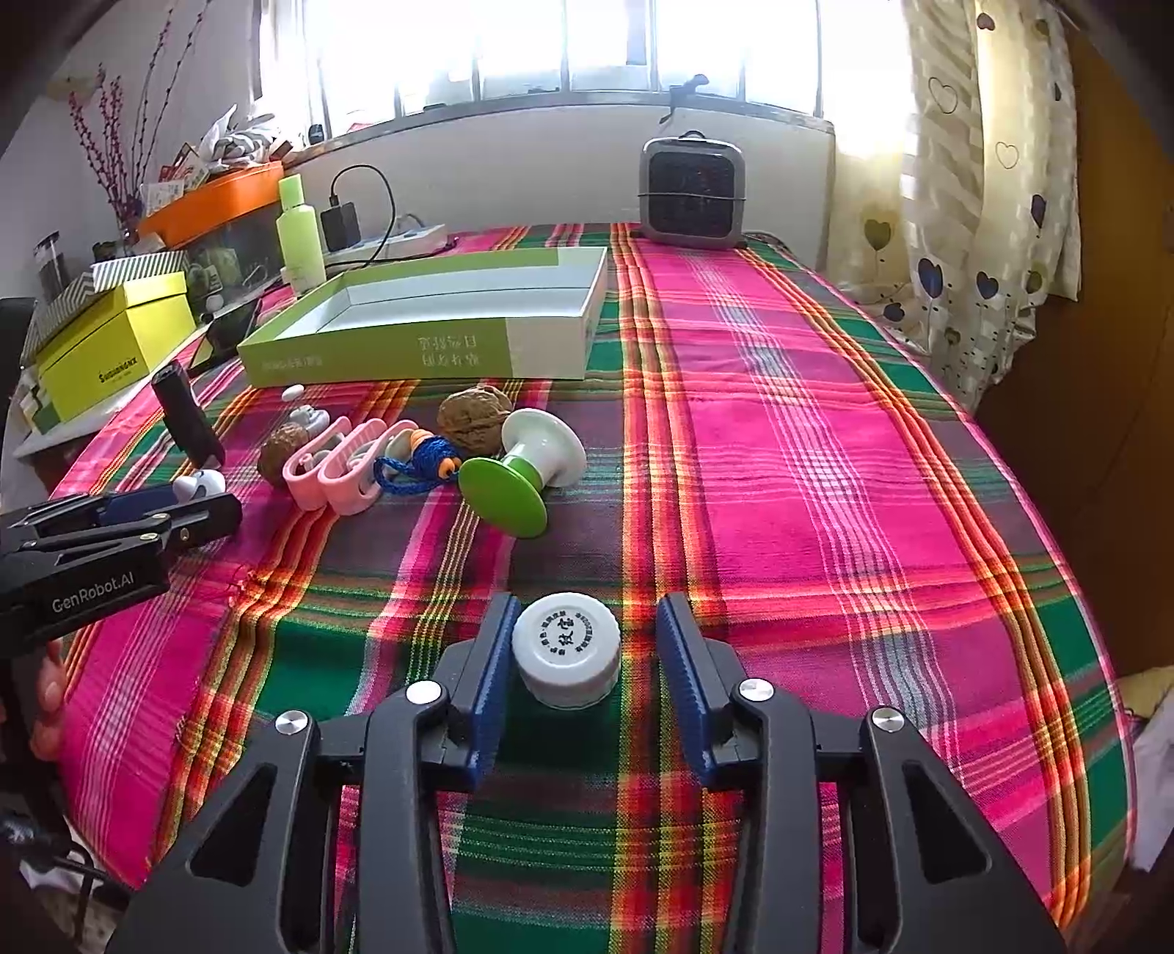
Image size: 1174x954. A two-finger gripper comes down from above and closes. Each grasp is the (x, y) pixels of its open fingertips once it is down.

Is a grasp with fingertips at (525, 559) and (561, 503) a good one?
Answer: Yes

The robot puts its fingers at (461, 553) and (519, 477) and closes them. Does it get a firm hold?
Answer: Yes

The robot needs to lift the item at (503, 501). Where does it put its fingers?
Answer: [[472, 569], [529, 473]]

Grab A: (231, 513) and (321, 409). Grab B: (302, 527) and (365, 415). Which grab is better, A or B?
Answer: B

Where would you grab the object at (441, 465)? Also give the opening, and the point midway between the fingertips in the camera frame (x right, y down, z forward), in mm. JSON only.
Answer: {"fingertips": [[323, 528], [393, 419]], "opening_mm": 71, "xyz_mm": [-96, -11, 178]}

